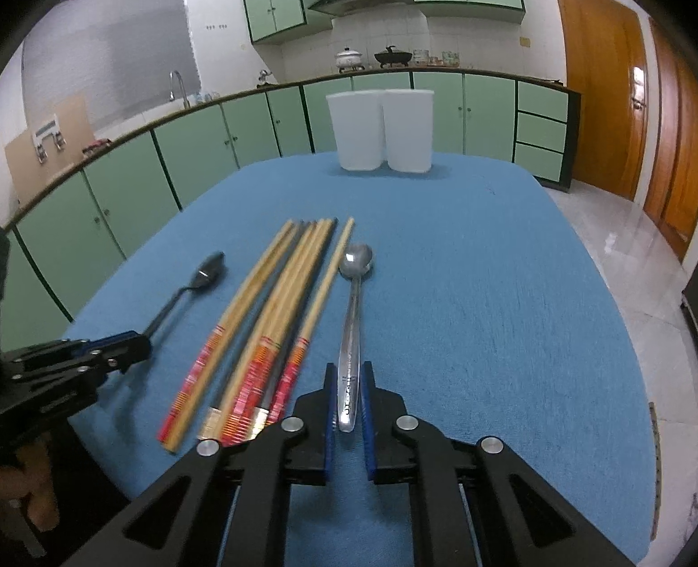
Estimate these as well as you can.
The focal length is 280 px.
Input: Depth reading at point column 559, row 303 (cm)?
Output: 16.4 cm
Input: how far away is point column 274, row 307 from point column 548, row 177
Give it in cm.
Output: 212.3 cm
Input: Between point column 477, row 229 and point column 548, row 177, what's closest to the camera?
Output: point column 477, row 229
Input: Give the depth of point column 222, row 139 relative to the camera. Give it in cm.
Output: 142.1 cm
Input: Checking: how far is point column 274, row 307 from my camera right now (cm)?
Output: 18.6 cm
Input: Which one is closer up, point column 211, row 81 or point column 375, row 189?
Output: point column 375, row 189
